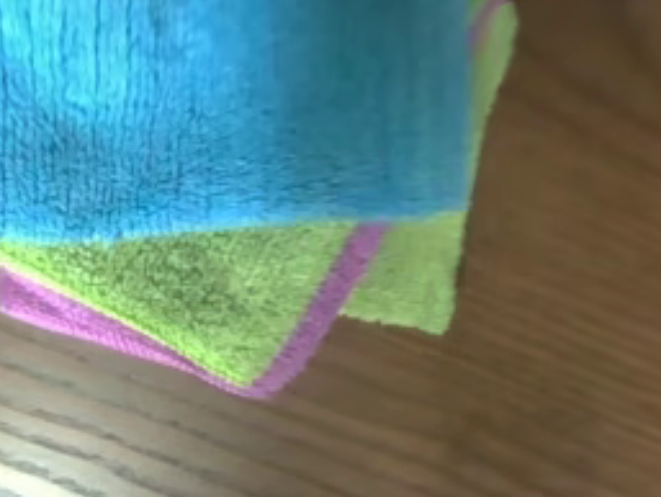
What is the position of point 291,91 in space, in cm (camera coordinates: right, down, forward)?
(-0.9, -4.0, 21.9)

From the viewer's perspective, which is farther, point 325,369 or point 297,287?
point 325,369

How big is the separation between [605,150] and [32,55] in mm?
206

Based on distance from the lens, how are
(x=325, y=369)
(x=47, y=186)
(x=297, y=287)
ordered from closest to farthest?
1. (x=47, y=186)
2. (x=297, y=287)
3. (x=325, y=369)

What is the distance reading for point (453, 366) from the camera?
12.36 inches

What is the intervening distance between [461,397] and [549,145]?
10.1cm

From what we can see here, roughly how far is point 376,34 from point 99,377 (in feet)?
0.535

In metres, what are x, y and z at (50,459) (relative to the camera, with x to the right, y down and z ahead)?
(-0.100, 0.076, 0.304)

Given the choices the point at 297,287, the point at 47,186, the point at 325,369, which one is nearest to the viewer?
the point at 47,186

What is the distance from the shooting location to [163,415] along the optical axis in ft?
1.005

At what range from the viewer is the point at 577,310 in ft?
1.039

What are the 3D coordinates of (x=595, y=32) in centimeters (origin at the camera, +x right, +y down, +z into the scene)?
(10.0, -8.1, 31.3)

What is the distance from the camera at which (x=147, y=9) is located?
0.700ft

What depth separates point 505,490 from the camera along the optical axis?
318mm

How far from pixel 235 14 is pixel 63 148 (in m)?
0.055

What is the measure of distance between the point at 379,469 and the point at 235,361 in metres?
0.097

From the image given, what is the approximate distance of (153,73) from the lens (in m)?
0.220

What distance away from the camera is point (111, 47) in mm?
212

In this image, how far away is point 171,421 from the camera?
0.307 metres

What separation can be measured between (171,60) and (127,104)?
0.62 inches

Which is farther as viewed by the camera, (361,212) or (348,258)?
(348,258)

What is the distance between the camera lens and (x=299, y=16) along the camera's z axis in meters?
0.219

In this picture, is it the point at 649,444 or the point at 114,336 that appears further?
the point at 649,444
